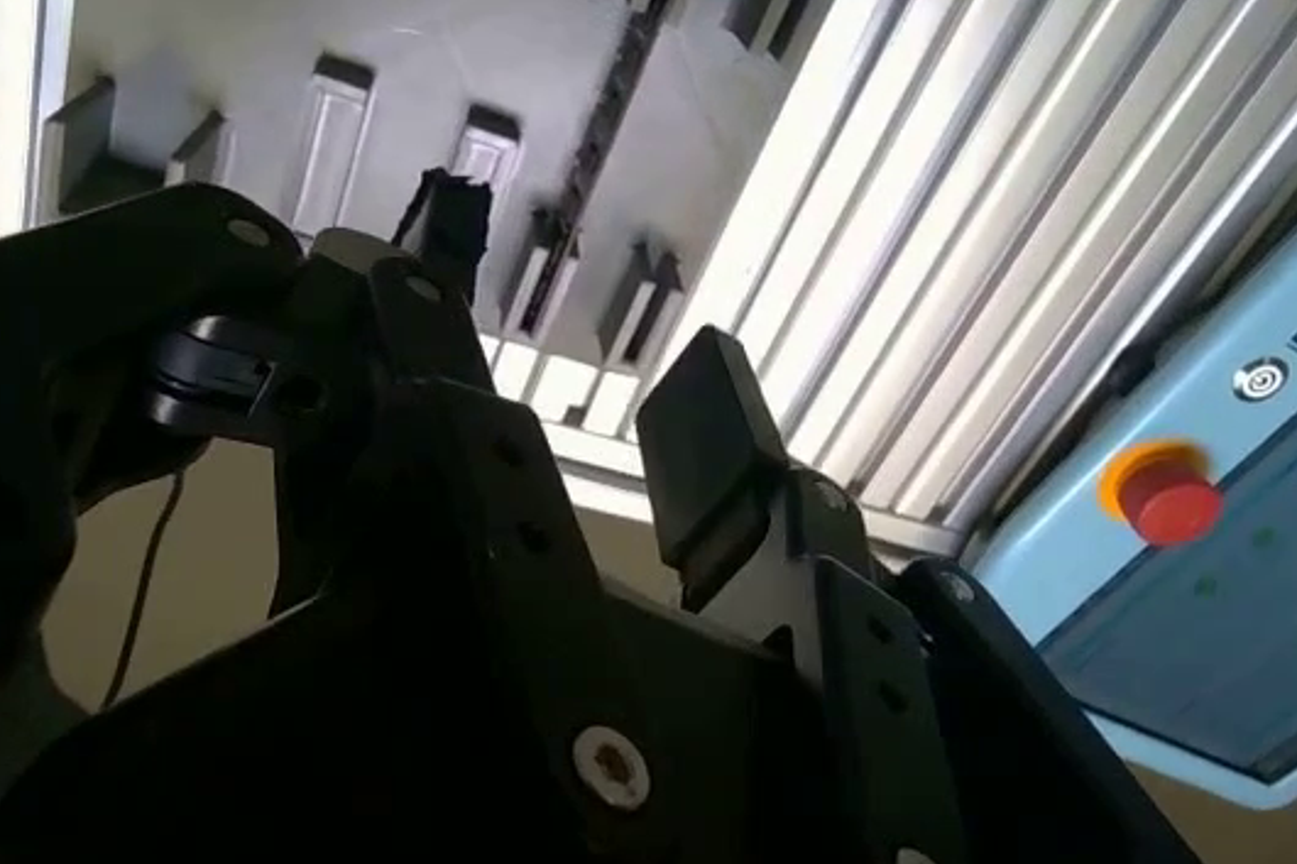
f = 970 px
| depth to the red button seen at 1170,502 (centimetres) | 33 |
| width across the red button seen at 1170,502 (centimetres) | 3 |
